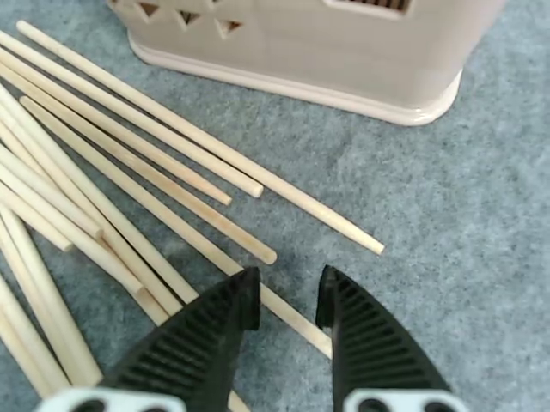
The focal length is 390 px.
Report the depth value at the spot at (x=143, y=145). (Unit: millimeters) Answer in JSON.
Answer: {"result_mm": 159}
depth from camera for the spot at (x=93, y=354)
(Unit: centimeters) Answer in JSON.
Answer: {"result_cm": 14.4}
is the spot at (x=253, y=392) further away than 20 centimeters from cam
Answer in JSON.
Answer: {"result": false}
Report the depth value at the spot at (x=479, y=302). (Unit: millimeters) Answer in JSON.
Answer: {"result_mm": 137}
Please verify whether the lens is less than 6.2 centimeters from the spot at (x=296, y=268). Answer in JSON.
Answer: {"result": false}
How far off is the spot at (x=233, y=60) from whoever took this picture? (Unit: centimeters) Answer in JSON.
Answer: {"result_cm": 15.5}
